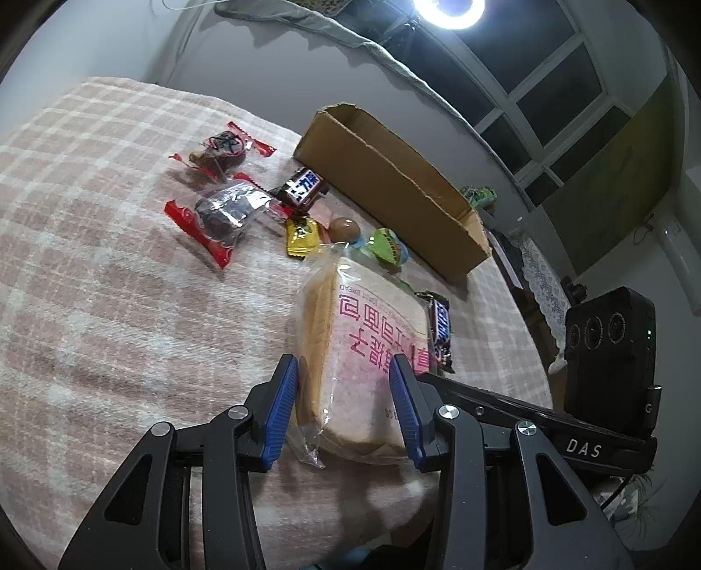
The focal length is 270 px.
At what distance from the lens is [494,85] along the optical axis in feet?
3.749

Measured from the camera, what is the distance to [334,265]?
0.137 metres

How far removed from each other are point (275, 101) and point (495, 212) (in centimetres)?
104.7

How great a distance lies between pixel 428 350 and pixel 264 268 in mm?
116

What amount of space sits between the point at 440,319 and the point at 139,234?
234 mm

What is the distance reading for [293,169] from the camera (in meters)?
0.260

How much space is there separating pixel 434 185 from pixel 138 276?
42.0 centimetres

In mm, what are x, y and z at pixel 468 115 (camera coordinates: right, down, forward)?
(806, -1159, 1363)

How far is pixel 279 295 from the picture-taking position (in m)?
0.165

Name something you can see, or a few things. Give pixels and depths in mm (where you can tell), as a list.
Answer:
- bagged bread [364, 351]: 117 mm
- checked cloth [110, 263]

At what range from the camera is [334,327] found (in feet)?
0.374

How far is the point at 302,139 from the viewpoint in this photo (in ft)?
0.840

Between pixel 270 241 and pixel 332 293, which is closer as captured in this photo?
pixel 332 293

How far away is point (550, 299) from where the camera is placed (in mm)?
1028

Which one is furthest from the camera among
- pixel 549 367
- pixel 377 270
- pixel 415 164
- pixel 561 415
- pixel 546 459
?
pixel 549 367

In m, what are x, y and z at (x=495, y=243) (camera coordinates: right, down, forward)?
(0.612, -0.196, 0.971)

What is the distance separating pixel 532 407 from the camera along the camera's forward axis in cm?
9.1

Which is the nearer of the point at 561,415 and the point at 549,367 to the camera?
the point at 561,415
